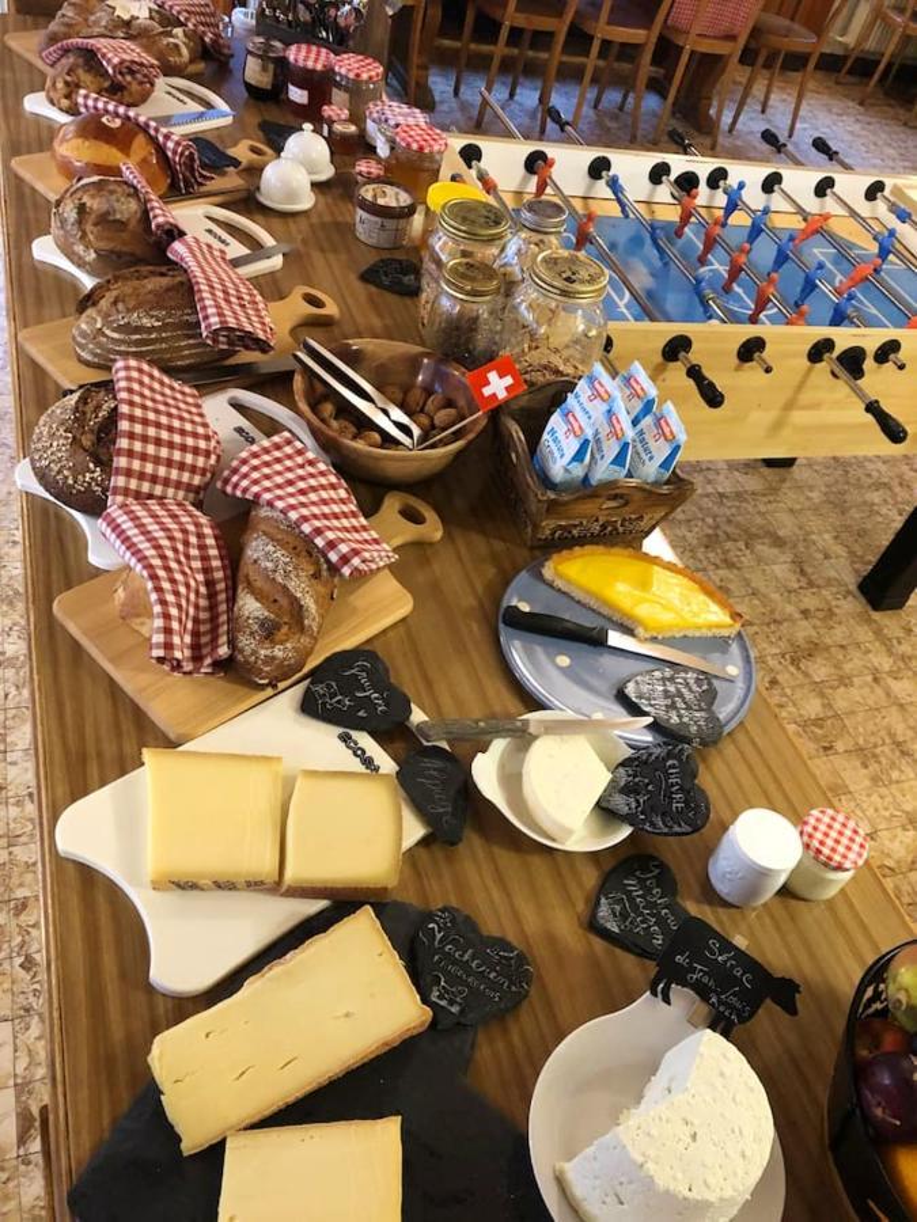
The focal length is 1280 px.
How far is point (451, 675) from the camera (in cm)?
140.0
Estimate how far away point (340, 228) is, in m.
1.976
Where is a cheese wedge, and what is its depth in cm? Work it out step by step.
Location: (285, 1032)
Endpoints: (166, 1108), (400, 961)
Span in pixels = √((400 − 166)² + (1108 − 961)²) = 276 px
Real span ≈ 23.8 cm
Distance = focal length × real span / span in pixels = 1280 × 23.8 / 276 = 110.4 cm
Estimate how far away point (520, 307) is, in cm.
161.8
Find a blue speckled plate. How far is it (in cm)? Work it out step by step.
Location: (606, 667)
Endpoints: (500, 634), (753, 694)
Span in pixels = √((753 − 500)² + (694 − 634)²) = 260 px
Real span ≈ 28.9 cm
Distance = focal length × real span / span in pixels = 1280 × 28.9 / 260 = 142.3 cm
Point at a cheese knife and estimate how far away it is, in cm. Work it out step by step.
Location: (610, 641)
Endpoints: (504, 614), (738, 674)
Span in pixels = √((738 − 504)² + (674 − 614)²) = 242 px
Real span ≈ 27.0 cm
Distance = focal length × real span / span in pixels = 1280 × 27.0 / 242 = 142.8 cm
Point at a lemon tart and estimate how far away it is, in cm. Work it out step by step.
Location: (643, 592)
Endpoints: (546, 561), (741, 623)
Span in pixels = √((741 − 546)² + (623 − 561)²) = 205 px
Real span ≈ 23.8 cm
Distance = focal length × real span / span in pixels = 1280 × 23.8 / 205 = 148.6 cm
